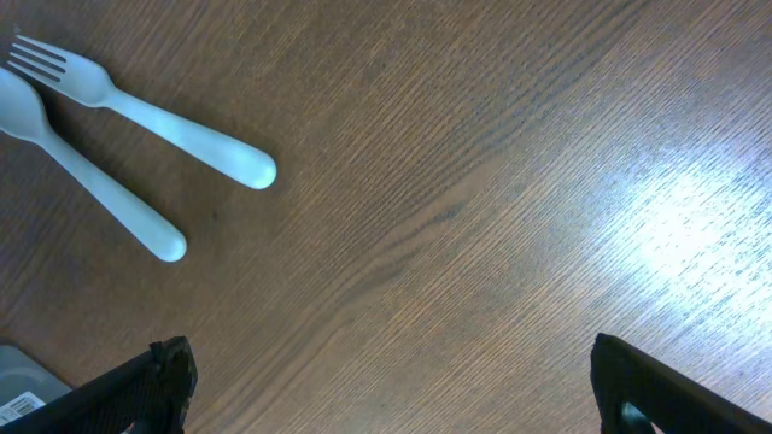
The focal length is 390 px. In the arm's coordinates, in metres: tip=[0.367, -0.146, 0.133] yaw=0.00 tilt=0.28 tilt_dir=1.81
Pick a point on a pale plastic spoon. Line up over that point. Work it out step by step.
Pale plastic spoon: pixel (25, 125)
Going straight down, the gripper lands at: (399, 237)
Gap right in the picture ≈ -0.222 m
Gap up in the picture ≈ 0.065 m
Picture right, in the arm's axes = (cos(yaw), sin(yaw)) = (cos(0.00), sin(0.00)) = (1.000, 0.000)
Picture up, in the arm's axes = (-sin(yaw), cos(yaw)) = (0.000, 1.000)
Move = gap right · picture right + gap up · picture up = -0.222 · (1.000, 0.000) + 0.065 · (0.000, 1.000) = (-0.222, 0.065) m
New position = tip + move = (0.367, -0.146) + (-0.222, 0.065) = (0.145, -0.081) m
Distance to move = √((-0.222)² + 0.065²) = 0.231 m
Lined up before moving (within 0.02 m)? 0.231 ≥ 0.02, so no
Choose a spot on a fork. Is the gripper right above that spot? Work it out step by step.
Fork: pixel (81, 80)
Going straight down, the gripper lands at: (399, 237)
Gap right in the picture ≈ -0.185 m
Gap up in the picture ≈ 0.091 m
Picture right, in the arm's axes = (cos(yaw), sin(yaw)) = (cos(0.00), sin(0.00)) = (1.000, 0.000)
Picture up, in the arm's axes = (-sin(yaw), cos(yaw)) = (0.000, 1.000)
Move = gap right · picture right + gap up · picture up = -0.185 · (1.000, 0.000) + 0.091 · (0.000, 1.000) = (-0.185, 0.091) m
New position = tip + move = (0.367, -0.146) + (-0.185, 0.091) = (0.182, -0.055) m
Distance to move = √((-0.185)² + 0.091²) = 0.206 m
Lined up (within 0.02 m)? 0.206 ≥ 0.02, so no
